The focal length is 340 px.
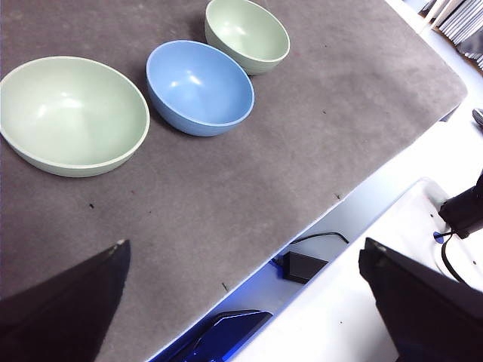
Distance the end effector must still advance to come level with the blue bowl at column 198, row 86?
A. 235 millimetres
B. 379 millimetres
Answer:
B
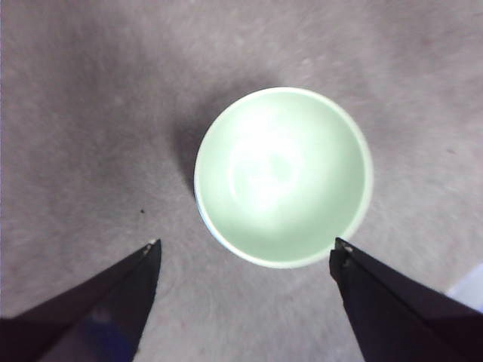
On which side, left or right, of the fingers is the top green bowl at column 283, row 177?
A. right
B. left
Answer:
A
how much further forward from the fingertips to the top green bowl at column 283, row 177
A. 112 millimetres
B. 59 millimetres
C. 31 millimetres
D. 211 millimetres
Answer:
D
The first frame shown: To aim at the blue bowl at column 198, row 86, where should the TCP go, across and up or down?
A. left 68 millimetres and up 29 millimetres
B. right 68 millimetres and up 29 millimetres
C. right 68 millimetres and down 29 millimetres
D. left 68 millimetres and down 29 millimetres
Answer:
A
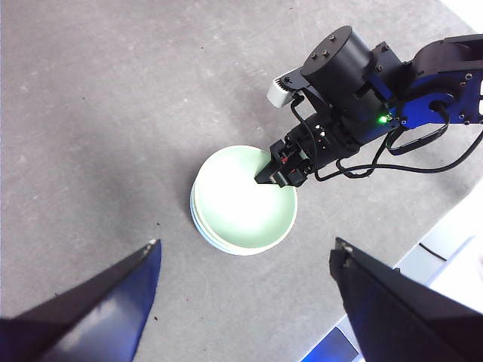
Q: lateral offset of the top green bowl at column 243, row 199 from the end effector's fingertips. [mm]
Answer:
Left 5 millimetres.
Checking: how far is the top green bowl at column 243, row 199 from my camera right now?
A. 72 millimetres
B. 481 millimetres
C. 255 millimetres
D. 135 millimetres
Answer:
B
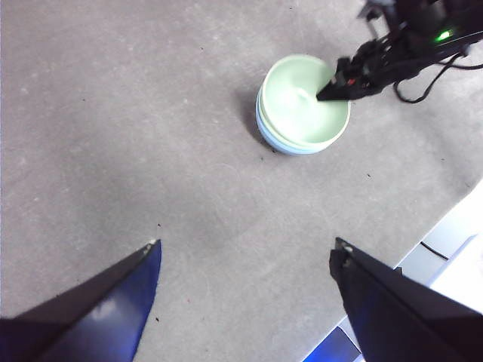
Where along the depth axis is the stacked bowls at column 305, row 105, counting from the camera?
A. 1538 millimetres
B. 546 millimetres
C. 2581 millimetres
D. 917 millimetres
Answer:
B
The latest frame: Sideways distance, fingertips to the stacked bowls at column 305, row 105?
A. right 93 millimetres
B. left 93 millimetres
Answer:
A
